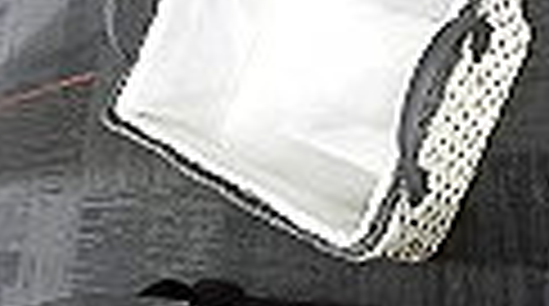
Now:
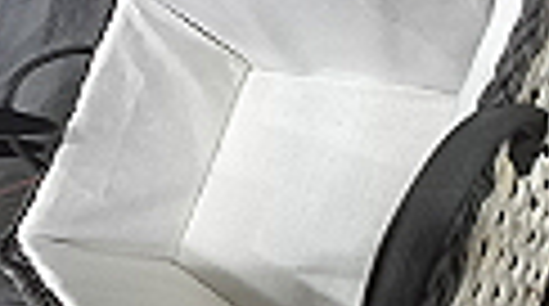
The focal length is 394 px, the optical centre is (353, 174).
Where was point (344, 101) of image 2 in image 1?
[356, 23]
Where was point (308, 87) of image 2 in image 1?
[327, 11]
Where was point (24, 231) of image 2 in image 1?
[121, 105]
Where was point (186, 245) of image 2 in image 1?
[225, 131]
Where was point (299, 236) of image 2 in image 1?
[321, 120]
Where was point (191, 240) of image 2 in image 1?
[230, 127]
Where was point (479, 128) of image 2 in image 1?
[456, 23]
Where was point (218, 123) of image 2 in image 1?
[250, 36]
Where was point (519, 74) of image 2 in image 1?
[479, 1]
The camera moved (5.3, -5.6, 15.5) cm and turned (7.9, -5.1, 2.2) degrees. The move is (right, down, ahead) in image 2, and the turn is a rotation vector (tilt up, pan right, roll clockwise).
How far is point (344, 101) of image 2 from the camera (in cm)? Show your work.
Same point in image 1: (356, 23)
Lens distortion: small
With the camera's turn undone = (356, 23) rotated by (-7.9, 5.1, -2.2) degrees = (386, 81)
Disparity in x = 386 − 344 = 42 px
Pixels from centre = 386 − 353 = 33 px
Depth = (focal length × move right − pixels from centre × move ahead) ÷ disparity = (394 × 5.3 − 33 × 15.5) ÷ 42 = (2088.2 − 511.5) ÷ 42 = 1576.7 ÷ 42 = 37.5 cm
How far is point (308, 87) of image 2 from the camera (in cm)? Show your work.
Same point in image 1: (327, 11)
Lens distortion: small
With the camera's turn undone = (327, 11) rotated by (-7.9, 5.1, -2.2) degrees = (358, 72)
Disparity in x = 358 − 308 = 50 px
Pixels from centre = 358 − 353 = 5 px
Depth = (focal length × move right − pixels from centre × move ahead) ÷ disparity = (394 × 5.3 − 5 × 15.5) ÷ 50 = (2088.2 − 77.5) ÷ 50 = 2010.7 ÷ 50 = 40.2 cm
